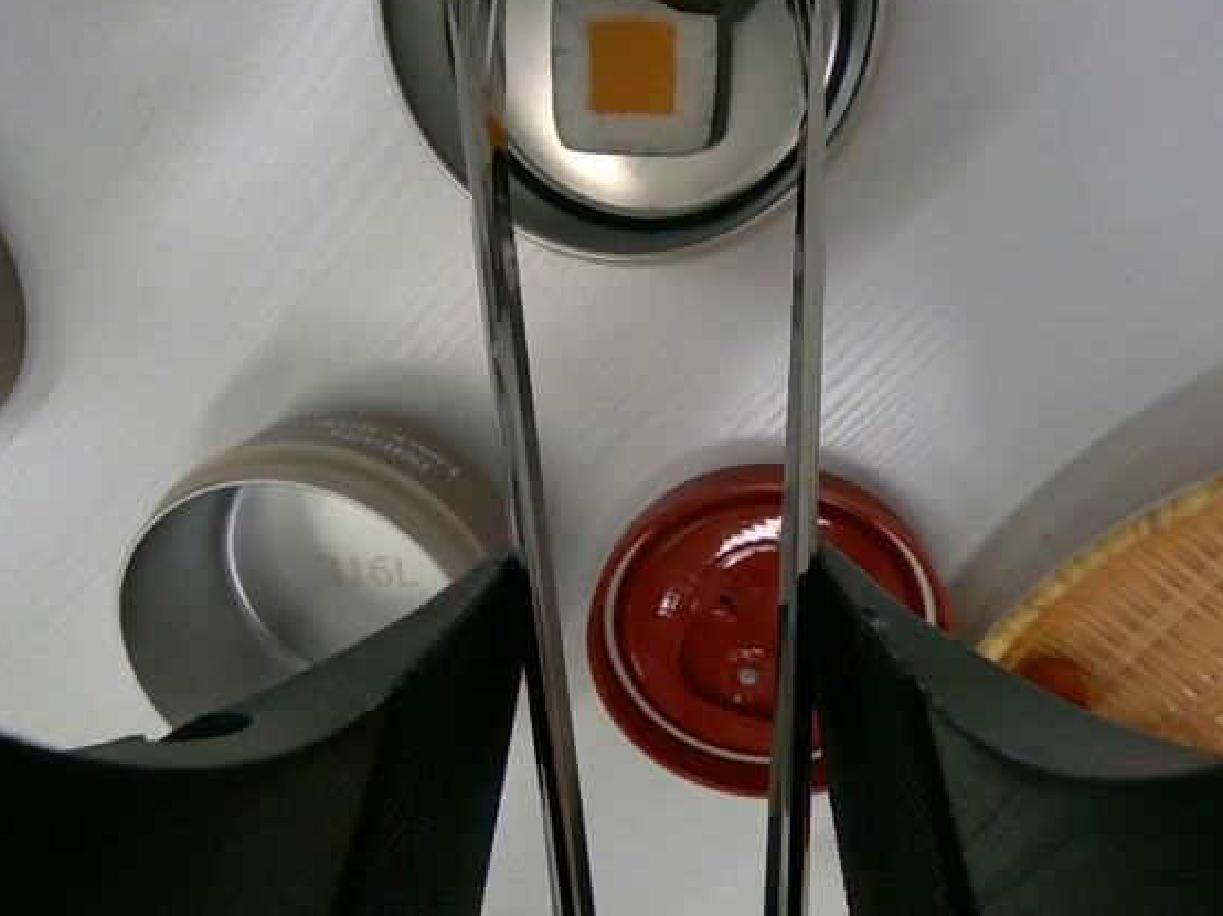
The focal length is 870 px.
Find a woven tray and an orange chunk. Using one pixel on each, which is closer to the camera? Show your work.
Woven tray: at (1221, 625), depth ≈ 27.2 cm
Orange chunk: at (632, 51), depth ≈ 20.6 cm
Depths: 20.6 < 27.2
Answer: orange chunk
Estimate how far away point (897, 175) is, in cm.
24.0
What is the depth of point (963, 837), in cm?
6.4
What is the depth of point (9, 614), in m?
0.317
